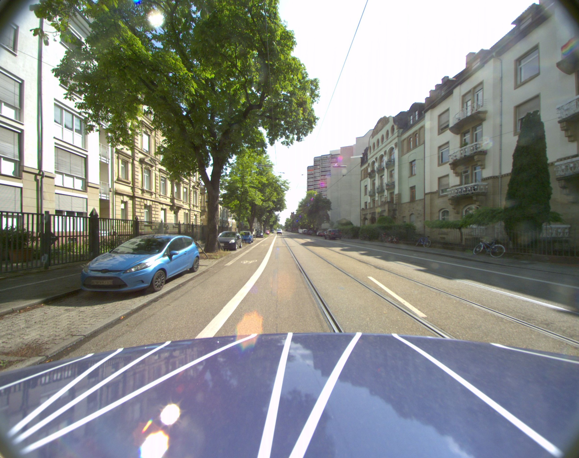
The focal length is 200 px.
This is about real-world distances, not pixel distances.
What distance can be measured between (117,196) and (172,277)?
1683cm

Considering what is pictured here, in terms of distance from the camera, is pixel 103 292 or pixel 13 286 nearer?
pixel 103 292

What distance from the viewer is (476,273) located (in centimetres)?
791

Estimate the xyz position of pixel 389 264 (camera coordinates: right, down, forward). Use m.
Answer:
(4.68, 1.56, 9.58)

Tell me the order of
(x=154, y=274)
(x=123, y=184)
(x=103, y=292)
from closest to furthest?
(x=103, y=292)
(x=154, y=274)
(x=123, y=184)

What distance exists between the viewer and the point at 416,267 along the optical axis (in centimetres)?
899

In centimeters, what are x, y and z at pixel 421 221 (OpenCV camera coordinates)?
(1653, -118, 2576)

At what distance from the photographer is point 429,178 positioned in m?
23.9

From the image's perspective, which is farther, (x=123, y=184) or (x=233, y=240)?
(x=123, y=184)

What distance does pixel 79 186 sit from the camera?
1449 centimetres

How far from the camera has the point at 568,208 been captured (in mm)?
12371

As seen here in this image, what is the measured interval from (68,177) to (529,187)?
27.2 meters

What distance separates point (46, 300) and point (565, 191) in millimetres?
23533

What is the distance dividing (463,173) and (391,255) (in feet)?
47.0

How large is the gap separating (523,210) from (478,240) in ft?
18.8

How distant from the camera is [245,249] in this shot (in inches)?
723

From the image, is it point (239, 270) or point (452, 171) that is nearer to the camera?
point (239, 270)

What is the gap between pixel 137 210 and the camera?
19.9 metres

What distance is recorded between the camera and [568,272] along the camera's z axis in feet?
25.7

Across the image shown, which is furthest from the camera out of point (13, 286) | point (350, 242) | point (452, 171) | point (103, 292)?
point (350, 242)

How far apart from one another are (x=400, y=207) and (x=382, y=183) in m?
7.45

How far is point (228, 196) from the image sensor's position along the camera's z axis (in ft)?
67.1

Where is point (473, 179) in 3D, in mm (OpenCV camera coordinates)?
(16675, -4738, 18568)
